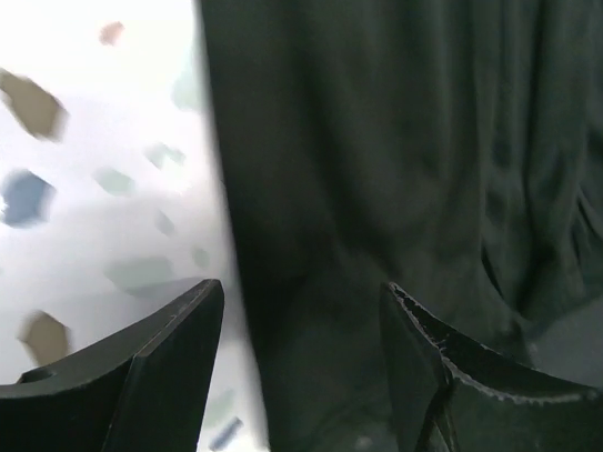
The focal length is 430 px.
Q1. What's the camera depth reading for the point at (99, 292) in millimetres? Just the number.
A1. 138

Q2. the point at (381, 58) further from lens than the point at (474, 133)
(Y/N)
A2. N

Q3. Where along the depth axis is the point at (282, 359), counting from the camera in millimetres? Just the number.
A3. 176

Q4. i need the depth for the point at (154, 343)
In millimetres, please. Just the number.
A4. 92

